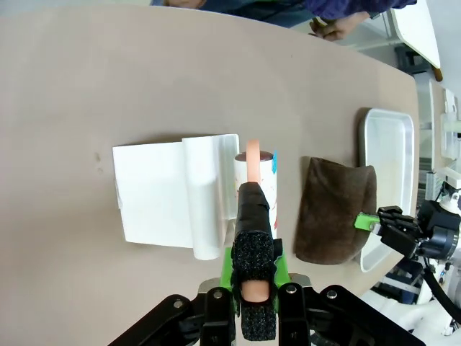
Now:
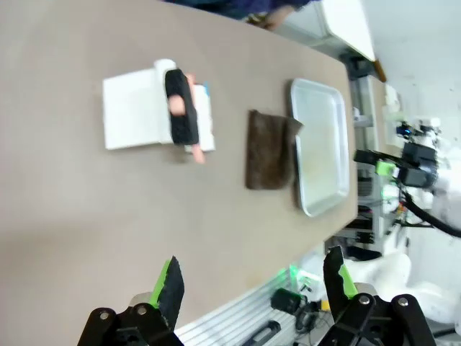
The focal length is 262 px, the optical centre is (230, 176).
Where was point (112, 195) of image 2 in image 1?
[136, 290]
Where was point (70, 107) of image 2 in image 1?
[71, 190]
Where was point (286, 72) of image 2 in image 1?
[357, 99]
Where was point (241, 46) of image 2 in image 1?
[307, 70]
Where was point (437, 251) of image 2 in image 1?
out of view
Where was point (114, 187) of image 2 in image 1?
[138, 281]
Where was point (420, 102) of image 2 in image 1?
out of view
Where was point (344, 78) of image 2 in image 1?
[415, 96]
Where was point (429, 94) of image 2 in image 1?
out of view
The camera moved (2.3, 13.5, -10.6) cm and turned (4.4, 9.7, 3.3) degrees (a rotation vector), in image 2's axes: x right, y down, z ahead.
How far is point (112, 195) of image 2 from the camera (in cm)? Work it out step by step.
Same point in image 1: (136, 290)
Lens distortion: too large to triangulate
Estimated depth ≈ 34.9 cm
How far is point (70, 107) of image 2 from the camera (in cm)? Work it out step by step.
Same point in image 1: (71, 190)
Lens distortion: too large to triangulate
Estimated depth ≈ 30.5 cm
